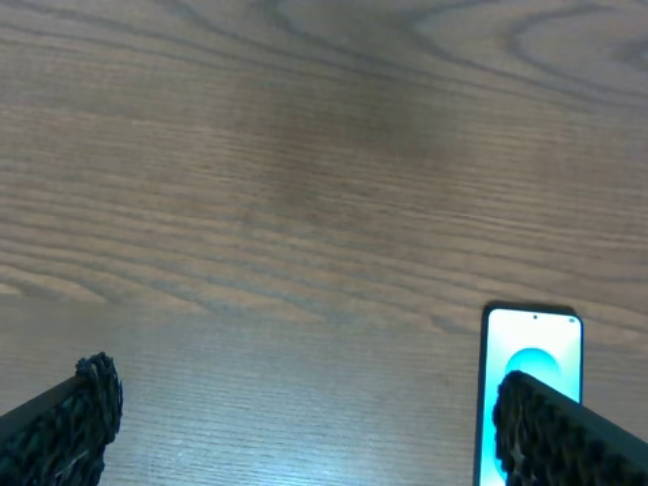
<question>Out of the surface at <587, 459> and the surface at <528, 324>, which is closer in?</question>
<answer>surface at <587, 459></answer>
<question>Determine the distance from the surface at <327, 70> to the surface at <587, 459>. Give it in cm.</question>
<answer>33.4</answer>
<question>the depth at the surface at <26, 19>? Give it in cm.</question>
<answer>33.7</answer>
